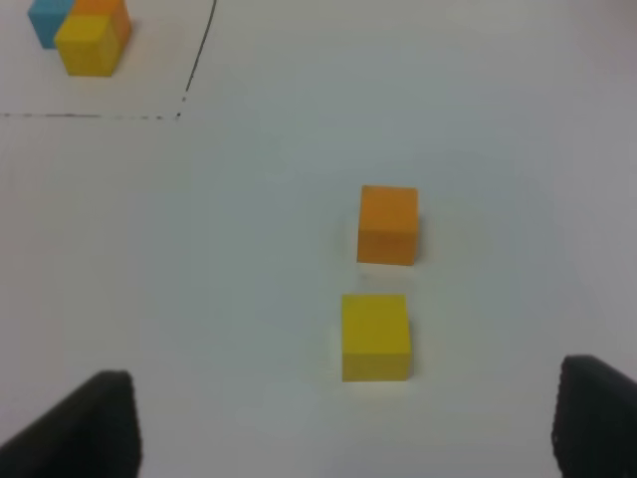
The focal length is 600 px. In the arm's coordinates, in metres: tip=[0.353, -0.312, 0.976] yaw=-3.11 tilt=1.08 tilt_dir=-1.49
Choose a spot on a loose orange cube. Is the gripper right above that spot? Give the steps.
Loose orange cube: pixel (387, 225)
Spot straight below the gripper: below the picture
Offset right in the picture ≈ 0.026 m
Offset up in the picture ≈ 0.210 m
Picture right, in the arm's axes = (cos(yaw), sin(yaw)) = (cos(-3.11), sin(-3.11)) = (-1.000, -0.032)
Picture up, in the arm's axes = (-sin(yaw), cos(yaw)) = (0.032, -1.000)
Move = offset right × picture right + offset up × picture up = 0.026 × (-1.000, -0.032) + 0.210 × (0.032, -1.000) = (-0.019, -0.211) m
Target = tip + move = (0.353, -0.312) + (-0.019, -0.211) = (0.334, -0.523) m
Length of the move = √((-0.019)² + (-0.211)²) = 0.212 m
Lined up (within 0.02 m)? 0.212 ≥ 0.02, so no
